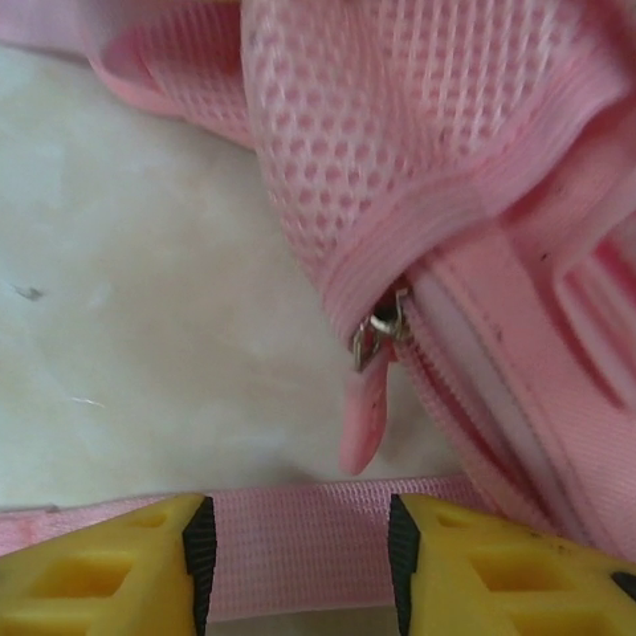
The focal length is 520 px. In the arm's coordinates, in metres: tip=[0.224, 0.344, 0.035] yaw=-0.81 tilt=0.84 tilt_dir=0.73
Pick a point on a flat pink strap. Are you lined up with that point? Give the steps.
Flat pink strap: pixel (294, 524)
Going straight down, the gripper lands at: (299, 523)
Error right in the picture ≈ -0.001 m
Error up in the picture ≈ 0.000 m
Picture right, in the arm's axes = (cos(yaw), sin(yaw)) = (cos(-0.81), sin(-0.81)) = (0.689, -0.724)
Picture up, in the arm's axes = (-sin(yaw), cos(yaw)) = (0.724, 0.689)
Move = error right × picture right + error up × picture up = -0.001 × (0.689, -0.724) + 0.000 × (0.724, 0.689) = (-0.001, 0.001) m
Target = tip + move = (0.224, 0.344) + (-0.001, 0.001) = (0.223, 0.345) m
Length of the move = √((-0.001)² + 0.001²) = 0.001 m
Lined up (within 0.02 m)? 0.001 < 0.02, so yes
